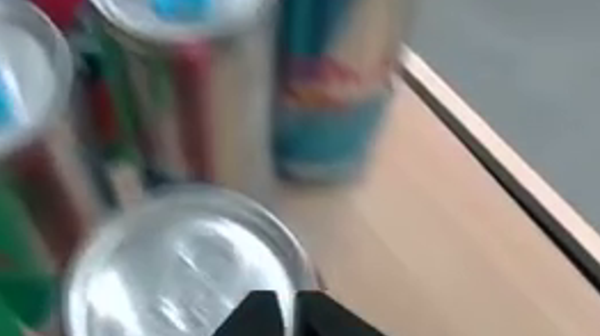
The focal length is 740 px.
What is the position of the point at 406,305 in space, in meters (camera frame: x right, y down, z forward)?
(0.040, 0.053, 0.291)

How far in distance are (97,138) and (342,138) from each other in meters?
0.103

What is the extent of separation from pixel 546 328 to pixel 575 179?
3.602 ft

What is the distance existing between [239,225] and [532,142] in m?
1.254

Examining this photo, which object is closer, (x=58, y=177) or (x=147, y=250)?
(x=147, y=250)

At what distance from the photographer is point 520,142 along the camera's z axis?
135.2 cm

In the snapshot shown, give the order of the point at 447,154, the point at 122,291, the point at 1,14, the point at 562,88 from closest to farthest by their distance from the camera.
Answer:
the point at 122,291
the point at 1,14
the point at 447,154
the point at 562,88

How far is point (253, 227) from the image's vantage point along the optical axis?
16.9 centimetres

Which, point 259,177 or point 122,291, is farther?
point 259,177

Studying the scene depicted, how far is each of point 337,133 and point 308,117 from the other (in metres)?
0.016

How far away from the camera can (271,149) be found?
26.5 centimetres

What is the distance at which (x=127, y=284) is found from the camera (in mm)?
160

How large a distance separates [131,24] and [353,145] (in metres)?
0.123

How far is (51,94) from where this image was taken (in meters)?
0.172

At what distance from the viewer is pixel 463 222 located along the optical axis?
1.009 feet

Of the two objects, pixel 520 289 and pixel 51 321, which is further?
pixel 520 289

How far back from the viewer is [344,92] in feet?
0.825

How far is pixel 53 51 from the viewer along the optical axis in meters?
0.177

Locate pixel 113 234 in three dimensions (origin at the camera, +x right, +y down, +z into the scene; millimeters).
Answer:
(-43, 15, 166)

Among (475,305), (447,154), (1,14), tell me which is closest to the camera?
(1,14)

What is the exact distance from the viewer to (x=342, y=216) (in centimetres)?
30.7

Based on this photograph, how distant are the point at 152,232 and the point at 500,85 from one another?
1314 millimetres

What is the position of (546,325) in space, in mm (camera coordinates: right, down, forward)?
(92, 60, 288)
